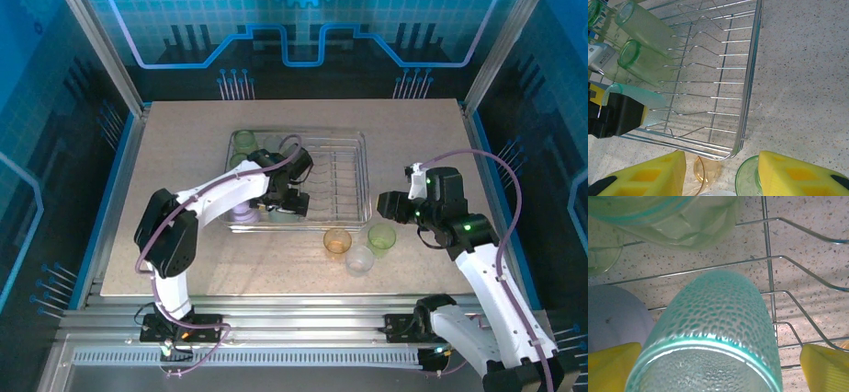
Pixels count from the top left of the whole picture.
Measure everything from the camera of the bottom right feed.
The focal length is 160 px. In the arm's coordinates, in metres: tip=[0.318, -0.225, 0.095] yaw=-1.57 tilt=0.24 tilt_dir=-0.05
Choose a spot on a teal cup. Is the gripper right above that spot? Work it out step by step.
Teal cup: at (714, 326)
Where the gripper would land: (720, 307)
Gap right in the picture ≈ -0.003 m
Gap up in the picture ≈ 0.033 m (as if seen from straight overhead; perspective puts the point's pixel below the landing spot)
Picture right, in the arm's axes = (cos(yaw), sin(yaw)) = (cos(-1.57), sin(-1.57)) = (0.001, -1.000)
Picture up, in the arm's axes = (-sin(yaw), cos(yaw)) = (1.000, 0.001)
Move = gap right × picture right + gap up × picture up = -0.003 × (0.001, -1.000) + 0.033 × (1.000, 0.001) = (0.033, 0.003) m
Target = tip + move = (0.318, -0.225) + (0.033, 0.003) = (0.351, -0.222) m
Length of the move = √(0.033² + 0.003²) = 0.033 m
Lined up (within 0.02 m)? 0.033 ≥ 0.02, so no
